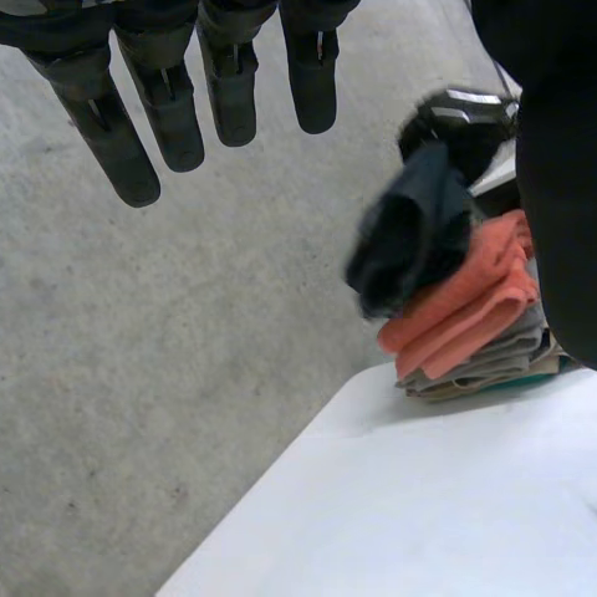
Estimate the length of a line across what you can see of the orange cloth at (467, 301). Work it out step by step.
Physical size ≈ 8.0 cm
Edge pixels: (447, 281), (499, 334)
Size in the image = √((499 − 447)² + (334 − 281)²) = 74 px
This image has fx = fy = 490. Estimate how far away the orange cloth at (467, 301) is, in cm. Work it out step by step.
Depth = focal length × physical size ÷ size in the image = 490 × 8.0 ÷ 74 = 53.0 cm
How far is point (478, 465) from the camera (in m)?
0.496
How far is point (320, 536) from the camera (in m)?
0.527
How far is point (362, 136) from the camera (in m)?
1.283
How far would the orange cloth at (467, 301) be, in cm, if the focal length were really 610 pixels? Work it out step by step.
Depth = focal length × physical size ÷ size in the image = 610 × 8.0 ÷ 74 = 65.9 cm
